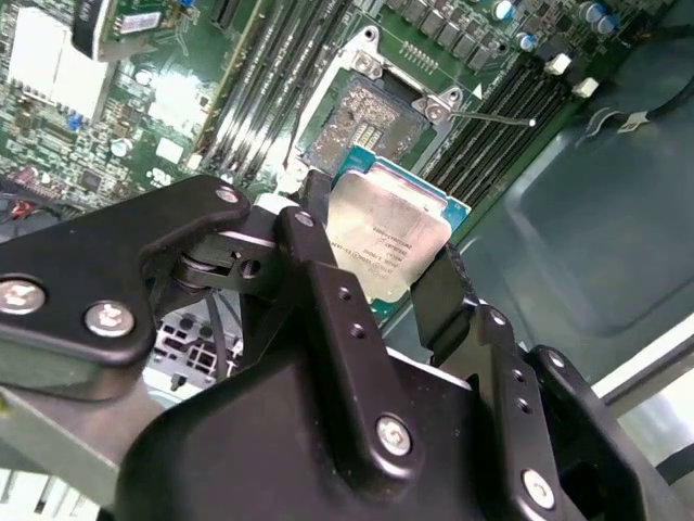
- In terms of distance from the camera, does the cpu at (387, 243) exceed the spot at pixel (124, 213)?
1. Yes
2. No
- 1.
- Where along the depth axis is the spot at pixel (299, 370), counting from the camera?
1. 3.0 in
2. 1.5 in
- 1.
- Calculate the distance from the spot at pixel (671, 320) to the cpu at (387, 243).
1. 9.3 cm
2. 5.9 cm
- 1.
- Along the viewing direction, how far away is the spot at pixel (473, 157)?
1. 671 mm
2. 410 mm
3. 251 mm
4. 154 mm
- 3.
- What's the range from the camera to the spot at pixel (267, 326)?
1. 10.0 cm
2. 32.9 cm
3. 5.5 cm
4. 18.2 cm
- 1.
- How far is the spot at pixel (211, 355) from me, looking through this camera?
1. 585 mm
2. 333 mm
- 2.
